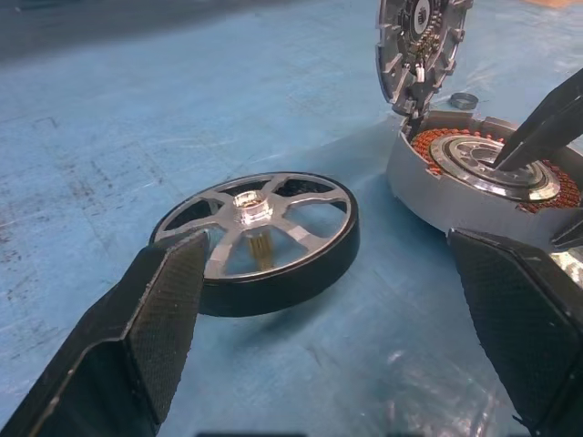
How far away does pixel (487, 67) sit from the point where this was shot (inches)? 12.9 in
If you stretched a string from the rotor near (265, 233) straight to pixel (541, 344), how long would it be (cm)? 10.2 cm
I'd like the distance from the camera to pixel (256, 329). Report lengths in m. 0.138 m
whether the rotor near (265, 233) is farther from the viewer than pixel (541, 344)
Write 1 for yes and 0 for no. 1
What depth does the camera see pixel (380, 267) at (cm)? 16.1 cm
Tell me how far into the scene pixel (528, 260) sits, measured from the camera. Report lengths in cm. 7.2 cm
